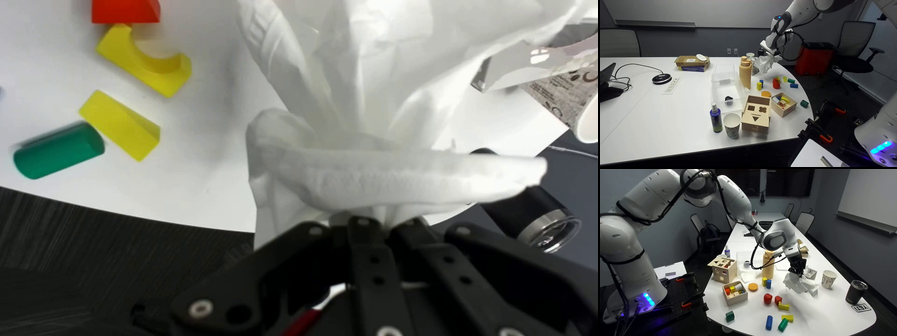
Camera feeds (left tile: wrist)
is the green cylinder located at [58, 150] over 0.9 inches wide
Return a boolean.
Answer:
true
